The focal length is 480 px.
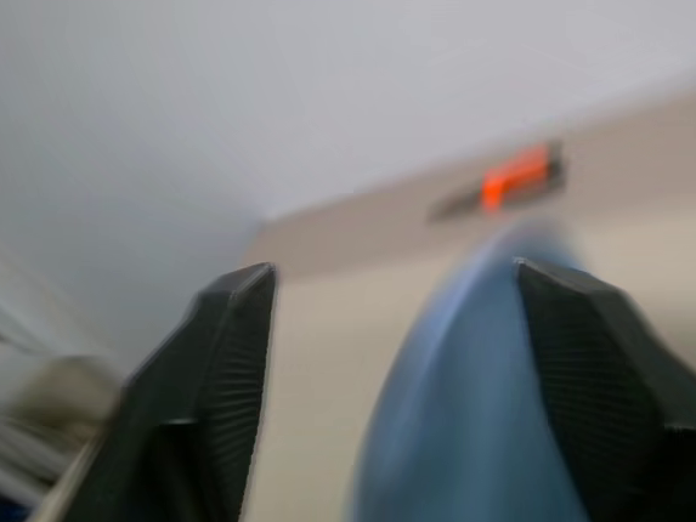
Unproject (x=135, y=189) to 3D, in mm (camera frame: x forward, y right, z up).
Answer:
(877, -391, 131)

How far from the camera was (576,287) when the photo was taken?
0.078 meters

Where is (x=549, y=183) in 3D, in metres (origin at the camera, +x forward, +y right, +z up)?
(0.472, 0.200, 0.076)

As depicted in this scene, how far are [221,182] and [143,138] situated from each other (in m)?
0.150

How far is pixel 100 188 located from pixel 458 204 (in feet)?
2.292

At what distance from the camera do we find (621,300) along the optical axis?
0.074 meters

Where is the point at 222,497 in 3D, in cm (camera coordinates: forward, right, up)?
(6.7, -1.7, -3.3)

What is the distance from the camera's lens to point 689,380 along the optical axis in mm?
63

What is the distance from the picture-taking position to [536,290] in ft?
0.302

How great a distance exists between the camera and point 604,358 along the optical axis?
0.069 m

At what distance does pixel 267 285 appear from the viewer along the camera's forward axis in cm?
9.0

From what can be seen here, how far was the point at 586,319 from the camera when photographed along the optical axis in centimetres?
7.3

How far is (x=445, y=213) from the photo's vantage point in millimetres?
545

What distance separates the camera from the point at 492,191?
51.1 centimetres

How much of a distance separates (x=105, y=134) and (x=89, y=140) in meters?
0.039

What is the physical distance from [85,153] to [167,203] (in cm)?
16.8

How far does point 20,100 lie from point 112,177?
198mm
